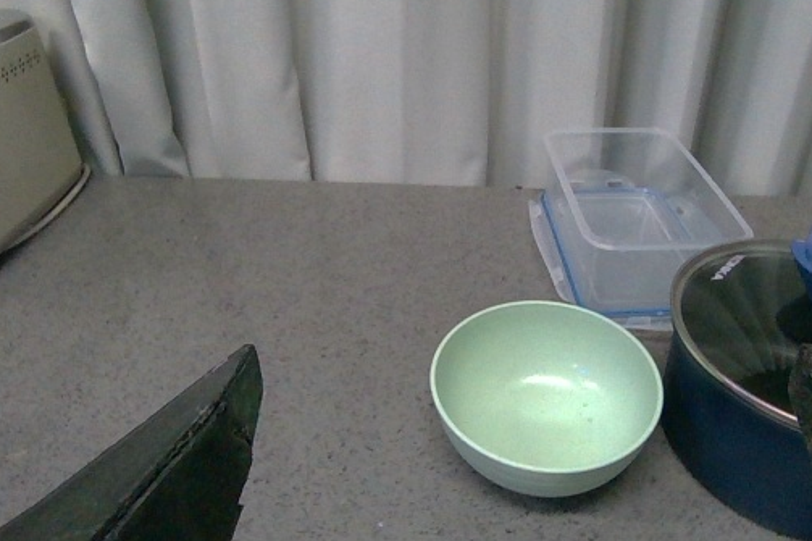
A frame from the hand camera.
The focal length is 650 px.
Query: What would you say the width of the green bowl is, in inches? Use a full sentence.
Result: The physical width of the green bowl comes out to 5.4 inches.
Query: the depth at the green bowl, in inches? Use a full sentence.
Result: The green bowl lies at roughly 17.3 inches from the camera.
